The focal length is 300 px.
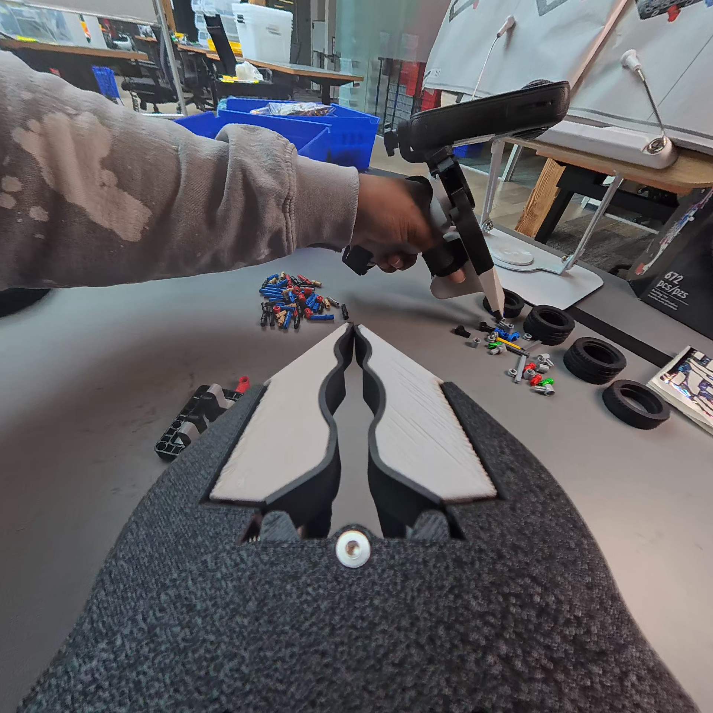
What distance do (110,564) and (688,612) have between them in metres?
0.263

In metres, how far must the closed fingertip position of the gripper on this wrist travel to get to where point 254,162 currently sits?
0.159

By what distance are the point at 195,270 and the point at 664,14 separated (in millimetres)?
445

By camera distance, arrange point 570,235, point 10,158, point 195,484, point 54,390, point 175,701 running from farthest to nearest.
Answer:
point 570,235, point 54,390, point 10,158, point 195,484, point 175,701

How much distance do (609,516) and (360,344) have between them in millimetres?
205

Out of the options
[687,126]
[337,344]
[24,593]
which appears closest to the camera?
[337,344]

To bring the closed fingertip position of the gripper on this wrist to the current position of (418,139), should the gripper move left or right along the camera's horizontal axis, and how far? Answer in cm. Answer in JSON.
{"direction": "right", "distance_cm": 4.9}

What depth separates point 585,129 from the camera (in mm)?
280

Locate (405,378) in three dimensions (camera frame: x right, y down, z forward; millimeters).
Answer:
(16, 7, 99)

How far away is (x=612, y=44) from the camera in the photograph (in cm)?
27.4

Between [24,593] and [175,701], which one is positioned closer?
[175,701]

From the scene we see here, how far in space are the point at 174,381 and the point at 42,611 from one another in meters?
0.139

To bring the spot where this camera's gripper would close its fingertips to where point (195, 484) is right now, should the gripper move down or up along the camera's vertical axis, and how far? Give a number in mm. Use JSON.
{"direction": "down", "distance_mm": 43}

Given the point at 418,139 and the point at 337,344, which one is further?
the point at 418,139

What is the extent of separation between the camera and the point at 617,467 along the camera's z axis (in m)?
0.217

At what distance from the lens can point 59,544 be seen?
0.155 m

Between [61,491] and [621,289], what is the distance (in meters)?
0.617

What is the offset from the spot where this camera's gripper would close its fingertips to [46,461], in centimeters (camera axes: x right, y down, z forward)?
(-19.0, 7.9, 3.1)

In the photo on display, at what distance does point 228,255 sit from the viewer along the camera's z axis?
0.237m

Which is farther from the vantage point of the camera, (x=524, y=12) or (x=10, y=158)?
(x=524, y=12)

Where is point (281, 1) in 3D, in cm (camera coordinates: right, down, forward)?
(-124.2, -588.9, 496.4)

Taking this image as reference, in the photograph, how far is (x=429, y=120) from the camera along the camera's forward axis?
0.229 m

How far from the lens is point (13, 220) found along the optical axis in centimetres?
17.1

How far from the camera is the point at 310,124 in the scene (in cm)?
55.3

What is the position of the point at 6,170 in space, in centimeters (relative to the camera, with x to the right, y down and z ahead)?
(-19.0, -10.1, 16.3)

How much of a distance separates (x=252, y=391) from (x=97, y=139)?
0.683 feet

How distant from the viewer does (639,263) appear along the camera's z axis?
0.419 meters
